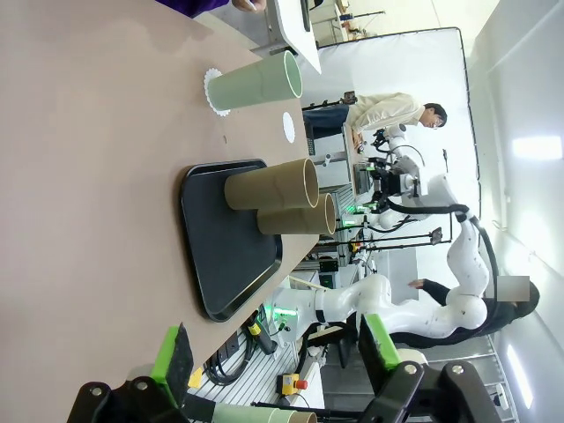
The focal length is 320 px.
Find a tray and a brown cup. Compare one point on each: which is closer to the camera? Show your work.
Tray: at (233, 259), depth ≈ 59.0 cm
Brown cup: at (286, 185), depth ≈ 51.9 cm
Depths: 51.9 < 59.0
Closer to the camera: brown cup
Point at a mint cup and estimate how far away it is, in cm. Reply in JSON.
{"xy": [269, 79], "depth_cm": 50.0}
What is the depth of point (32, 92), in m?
0.236
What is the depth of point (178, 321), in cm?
42.9
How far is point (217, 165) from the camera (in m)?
0.540
